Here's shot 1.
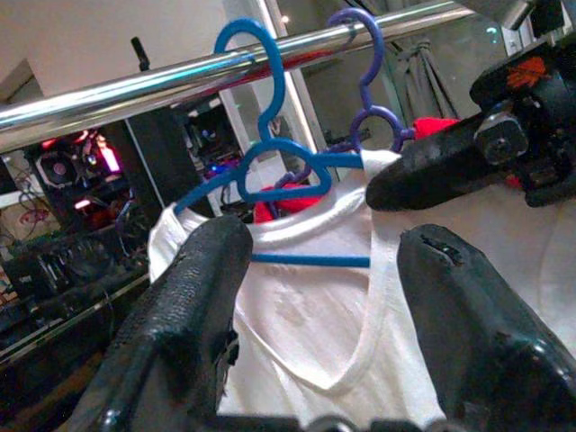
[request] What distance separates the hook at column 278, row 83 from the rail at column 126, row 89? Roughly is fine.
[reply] 9 centimeters
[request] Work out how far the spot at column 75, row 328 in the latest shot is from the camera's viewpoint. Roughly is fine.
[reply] 72 centimeters
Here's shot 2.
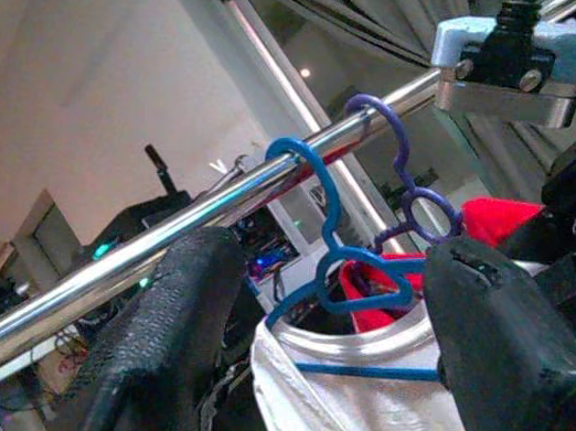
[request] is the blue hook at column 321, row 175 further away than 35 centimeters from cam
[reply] nope
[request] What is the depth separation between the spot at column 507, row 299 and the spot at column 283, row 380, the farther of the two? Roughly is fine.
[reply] 22 centimeters
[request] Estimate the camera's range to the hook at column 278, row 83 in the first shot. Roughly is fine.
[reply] 24 centimeters
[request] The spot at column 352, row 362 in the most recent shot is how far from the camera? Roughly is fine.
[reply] 28 centimeters
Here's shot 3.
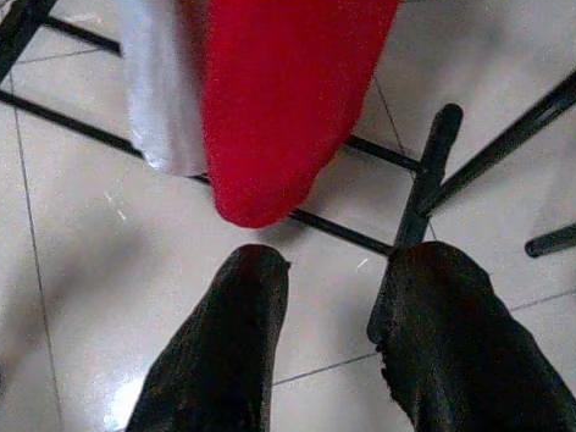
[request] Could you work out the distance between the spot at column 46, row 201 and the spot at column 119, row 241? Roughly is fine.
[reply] 13 centimeters
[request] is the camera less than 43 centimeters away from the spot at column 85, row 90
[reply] nope
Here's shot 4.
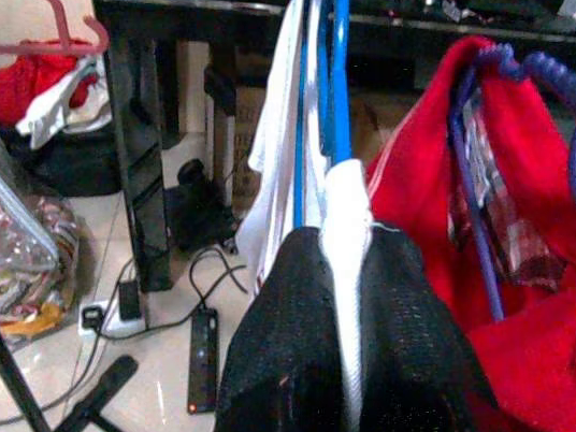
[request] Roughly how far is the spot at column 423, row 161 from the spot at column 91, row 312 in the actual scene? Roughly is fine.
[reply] 98 centimeters
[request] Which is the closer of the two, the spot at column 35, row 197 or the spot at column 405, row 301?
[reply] the spot at column 405, row 301
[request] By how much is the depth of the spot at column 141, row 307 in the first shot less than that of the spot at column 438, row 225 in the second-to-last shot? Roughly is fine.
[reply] 70 centimeters
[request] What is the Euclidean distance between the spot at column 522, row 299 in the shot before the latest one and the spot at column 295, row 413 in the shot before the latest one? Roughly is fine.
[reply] 38 centimeters
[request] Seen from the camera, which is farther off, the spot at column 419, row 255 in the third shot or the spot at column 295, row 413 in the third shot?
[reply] the spot at column 295, row 413 in the third shot
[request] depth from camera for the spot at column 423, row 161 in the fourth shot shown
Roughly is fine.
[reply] 20 centimeters
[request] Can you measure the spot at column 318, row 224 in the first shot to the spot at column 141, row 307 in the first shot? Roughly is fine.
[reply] 19 centimeters
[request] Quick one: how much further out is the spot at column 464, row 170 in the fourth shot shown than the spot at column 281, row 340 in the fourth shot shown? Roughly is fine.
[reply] 14 centimeters
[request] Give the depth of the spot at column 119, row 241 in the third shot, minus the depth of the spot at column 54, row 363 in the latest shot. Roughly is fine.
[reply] -25 centimeters
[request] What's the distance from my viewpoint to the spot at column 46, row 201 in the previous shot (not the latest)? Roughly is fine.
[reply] 73 centimeters
